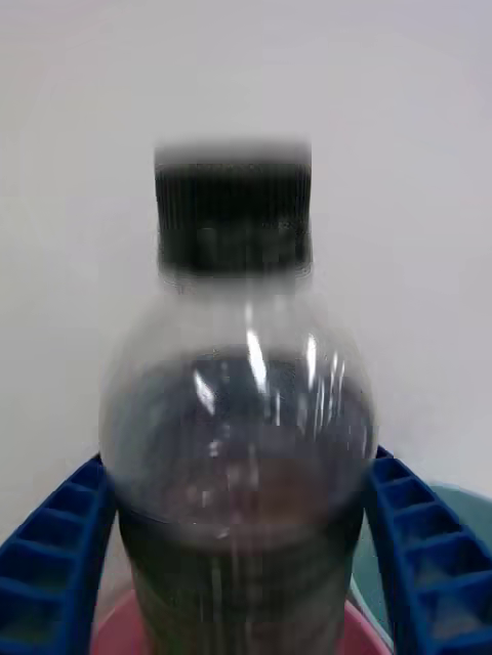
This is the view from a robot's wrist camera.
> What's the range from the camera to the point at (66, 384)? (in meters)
The camera is 0.197 m from the point at (66, 384).
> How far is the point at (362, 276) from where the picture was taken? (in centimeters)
24.4 cm.
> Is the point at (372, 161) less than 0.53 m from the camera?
yes
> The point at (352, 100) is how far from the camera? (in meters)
Close to 0.213 m.
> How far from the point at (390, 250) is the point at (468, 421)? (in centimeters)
I get 17.4 cm.
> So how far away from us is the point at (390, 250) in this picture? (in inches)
About 9.6 in.
